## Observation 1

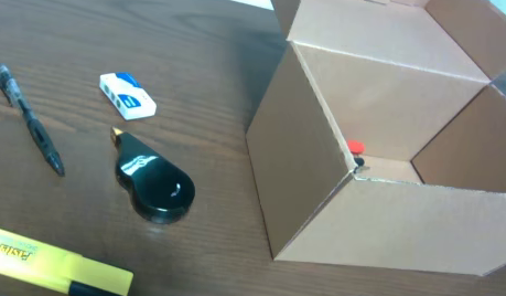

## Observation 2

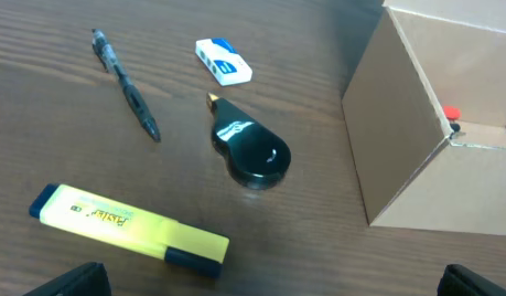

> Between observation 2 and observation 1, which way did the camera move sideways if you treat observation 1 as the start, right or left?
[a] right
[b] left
b
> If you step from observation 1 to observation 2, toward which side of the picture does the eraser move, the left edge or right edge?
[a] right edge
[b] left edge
a
